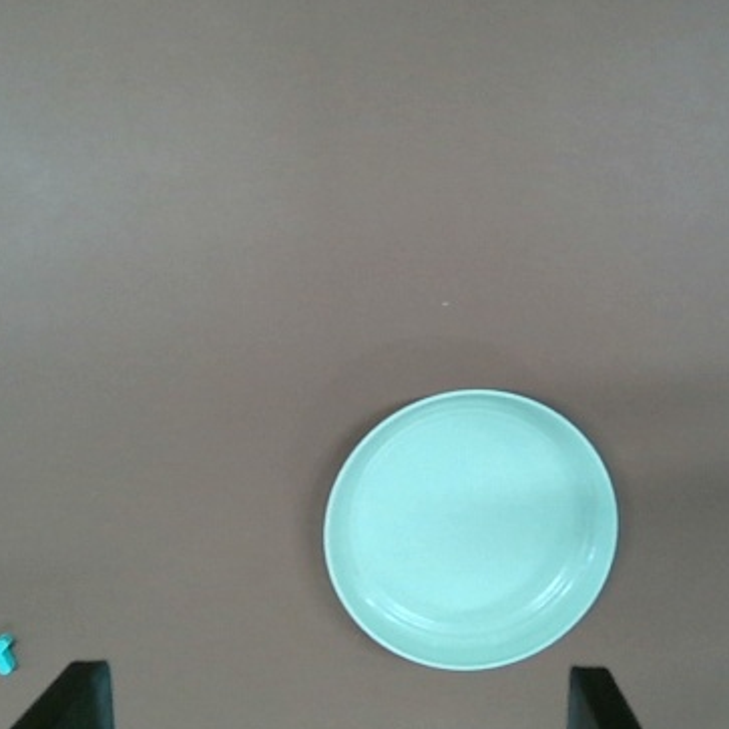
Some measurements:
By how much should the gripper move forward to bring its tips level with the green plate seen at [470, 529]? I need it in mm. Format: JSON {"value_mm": 373}
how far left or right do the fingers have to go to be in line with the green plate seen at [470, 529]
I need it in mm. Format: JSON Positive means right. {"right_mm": 65}
